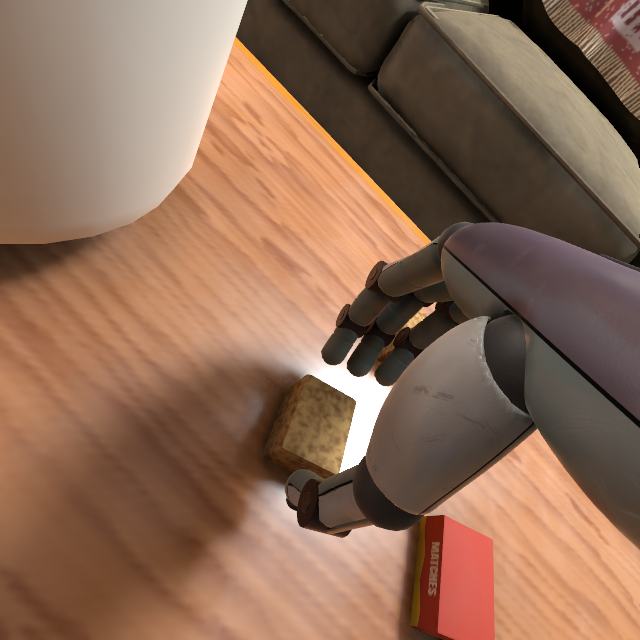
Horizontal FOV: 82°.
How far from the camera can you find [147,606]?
14.7 centimetres

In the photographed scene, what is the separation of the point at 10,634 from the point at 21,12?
186 mm

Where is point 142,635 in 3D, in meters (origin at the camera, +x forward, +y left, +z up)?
(0.143, 0.069, -0.122)

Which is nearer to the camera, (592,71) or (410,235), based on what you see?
(410,235)

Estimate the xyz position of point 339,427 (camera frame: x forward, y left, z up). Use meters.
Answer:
(0.196, -0.010, -0.057)

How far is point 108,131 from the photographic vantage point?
0.386ft

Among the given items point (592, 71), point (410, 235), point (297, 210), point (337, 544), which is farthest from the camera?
point (592, 71)

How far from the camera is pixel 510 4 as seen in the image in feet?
3.215

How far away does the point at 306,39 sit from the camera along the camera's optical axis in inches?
25.61

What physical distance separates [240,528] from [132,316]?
121 mm

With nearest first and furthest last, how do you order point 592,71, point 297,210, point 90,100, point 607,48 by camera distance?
point 90,100 < point 297,210 < point 607,48 < point 592,71

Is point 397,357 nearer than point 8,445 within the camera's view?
No

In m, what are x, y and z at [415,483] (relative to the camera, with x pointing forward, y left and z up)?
(0.090, -0.023, -0.040)

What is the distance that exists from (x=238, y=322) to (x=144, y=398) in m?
0.069

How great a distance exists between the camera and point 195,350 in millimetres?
205

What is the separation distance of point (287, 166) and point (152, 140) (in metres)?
0.204

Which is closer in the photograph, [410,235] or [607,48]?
[410,235]

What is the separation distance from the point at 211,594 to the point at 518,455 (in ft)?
0.824

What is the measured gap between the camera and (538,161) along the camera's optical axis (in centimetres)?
53.7

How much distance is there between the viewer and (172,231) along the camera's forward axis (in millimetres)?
234

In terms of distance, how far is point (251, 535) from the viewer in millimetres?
177

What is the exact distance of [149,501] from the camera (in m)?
0.163

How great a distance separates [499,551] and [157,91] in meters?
0.313
